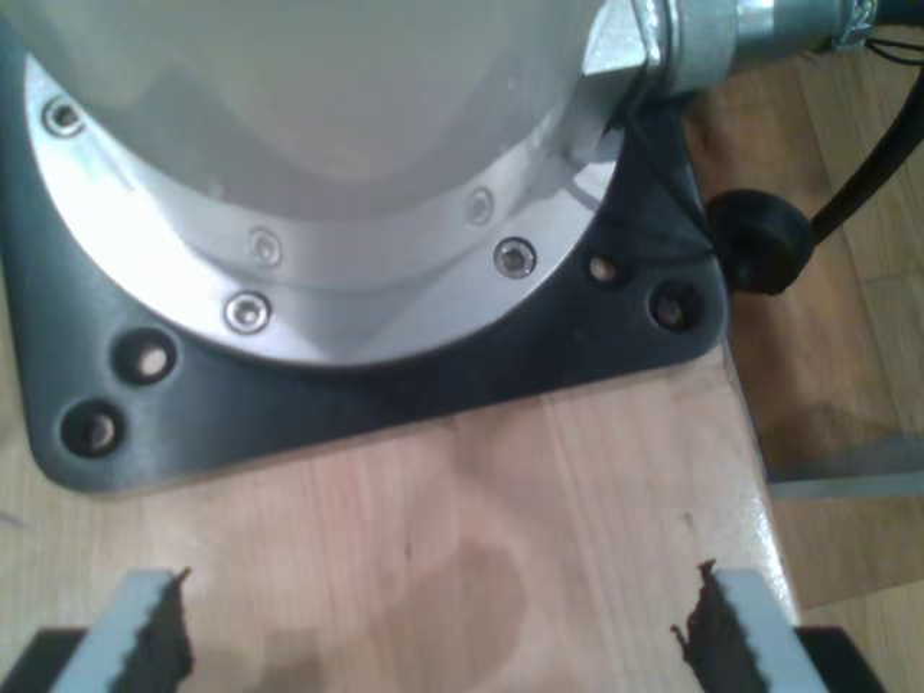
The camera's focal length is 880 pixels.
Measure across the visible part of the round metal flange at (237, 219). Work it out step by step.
Actual size ≈ 10.0 cm
Opposite edges: (53, 200), (567, 254)
Size in the image = sqrt((567 - 53)^2 + (254 - 200)^2) = 517 px
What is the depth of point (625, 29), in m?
0.091
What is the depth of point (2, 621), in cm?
17.7
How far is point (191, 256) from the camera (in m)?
0.126
